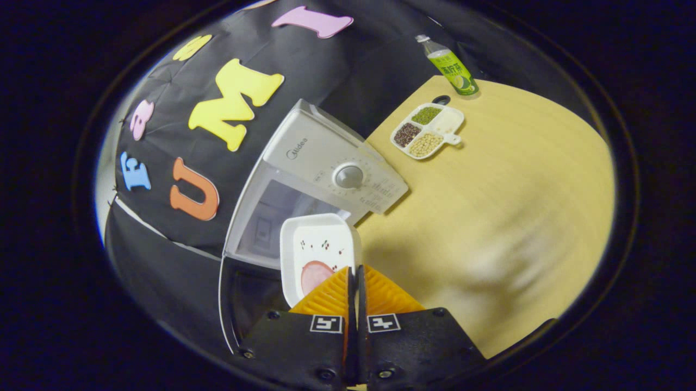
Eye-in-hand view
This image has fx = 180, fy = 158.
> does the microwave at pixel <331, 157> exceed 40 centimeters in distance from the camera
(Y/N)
N
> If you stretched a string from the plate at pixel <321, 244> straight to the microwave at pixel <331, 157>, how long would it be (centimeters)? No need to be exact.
Straight line: 13 centimeters.
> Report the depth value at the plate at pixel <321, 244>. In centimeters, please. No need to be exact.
20 centimeters, roughly.
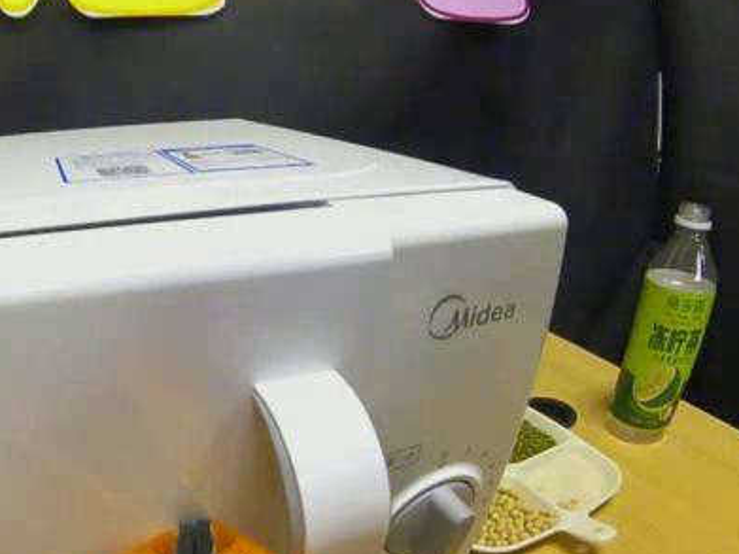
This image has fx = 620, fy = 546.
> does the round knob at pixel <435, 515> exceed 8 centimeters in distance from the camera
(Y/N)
Y
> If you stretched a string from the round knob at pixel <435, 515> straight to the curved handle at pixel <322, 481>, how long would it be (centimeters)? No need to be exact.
Straight line: 7 centimeters.
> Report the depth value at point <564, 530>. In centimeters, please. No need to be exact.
32 centimeters, roughly.
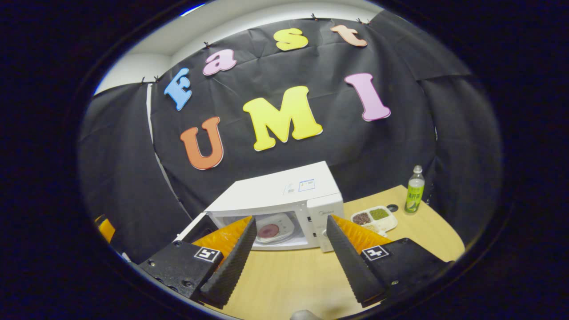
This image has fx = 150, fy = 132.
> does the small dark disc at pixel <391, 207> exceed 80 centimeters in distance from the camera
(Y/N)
N
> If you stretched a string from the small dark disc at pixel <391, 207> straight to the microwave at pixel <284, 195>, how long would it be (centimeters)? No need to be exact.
Straight line: 46 centimeters.
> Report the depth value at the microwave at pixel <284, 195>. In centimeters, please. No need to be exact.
37 centimeters, roughly.
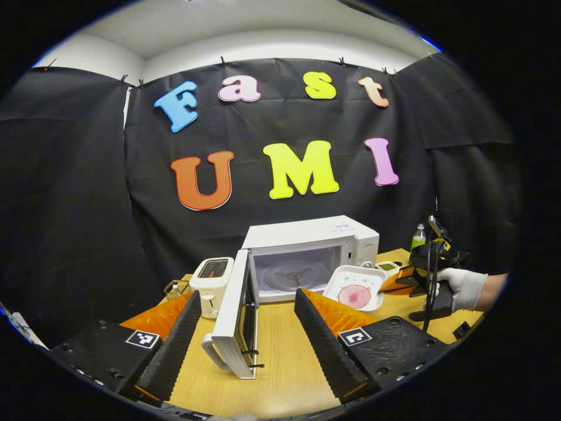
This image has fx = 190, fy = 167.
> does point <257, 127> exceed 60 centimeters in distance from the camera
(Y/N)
Y
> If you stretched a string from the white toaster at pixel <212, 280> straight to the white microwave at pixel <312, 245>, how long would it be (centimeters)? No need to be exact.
Straight line: 29 centimeters.
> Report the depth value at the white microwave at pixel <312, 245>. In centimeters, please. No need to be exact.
49 centimeters, roughly.
